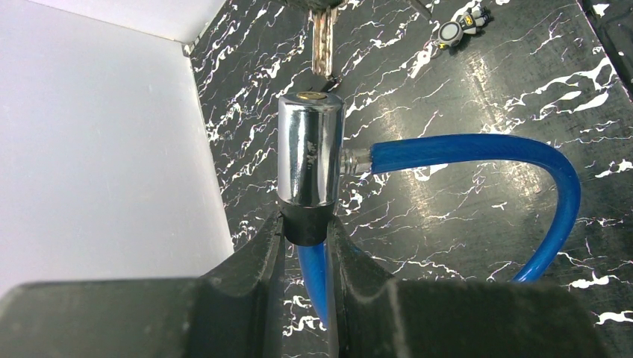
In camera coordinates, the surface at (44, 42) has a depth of 65.7 centimetres.
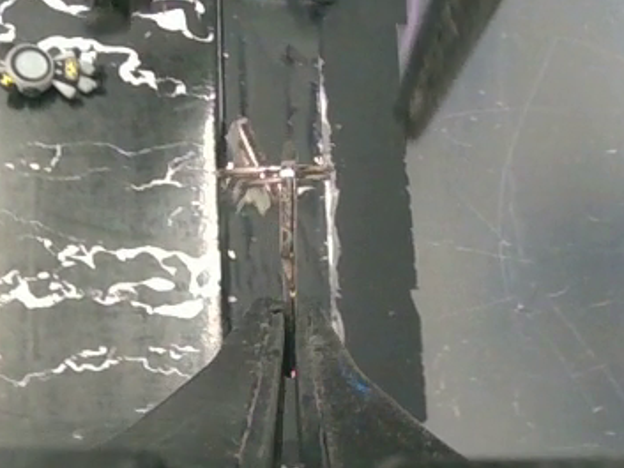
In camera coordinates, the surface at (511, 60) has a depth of 53.6 centimetres.
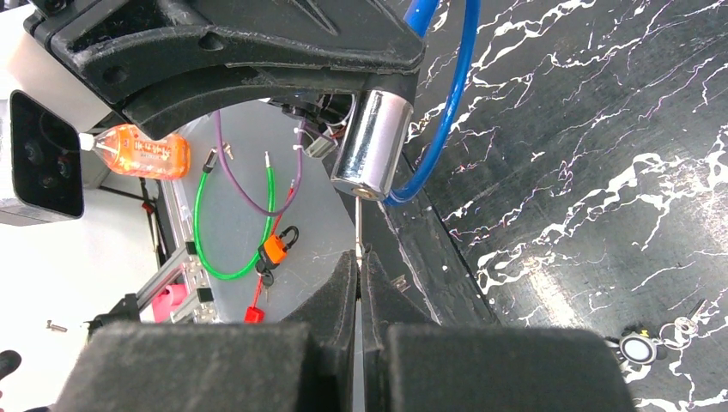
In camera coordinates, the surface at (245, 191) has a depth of 70.8 centimetres.
